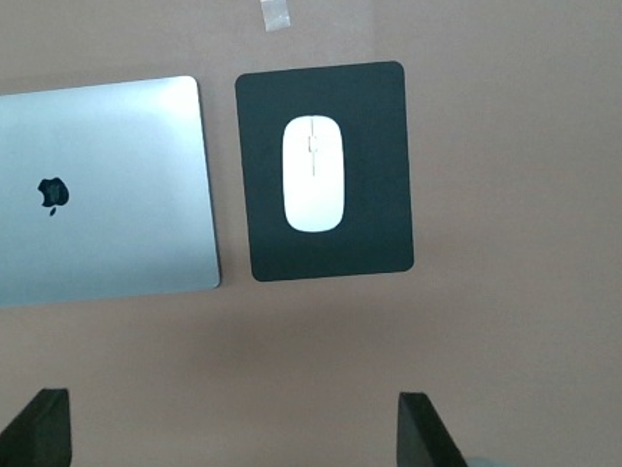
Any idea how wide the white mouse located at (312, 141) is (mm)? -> 59
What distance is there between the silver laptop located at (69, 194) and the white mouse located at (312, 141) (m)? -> 0.245
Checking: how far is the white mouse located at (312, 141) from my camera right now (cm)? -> 54.3
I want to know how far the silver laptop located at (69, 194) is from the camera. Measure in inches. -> 21.6
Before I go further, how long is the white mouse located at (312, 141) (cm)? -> 11.3
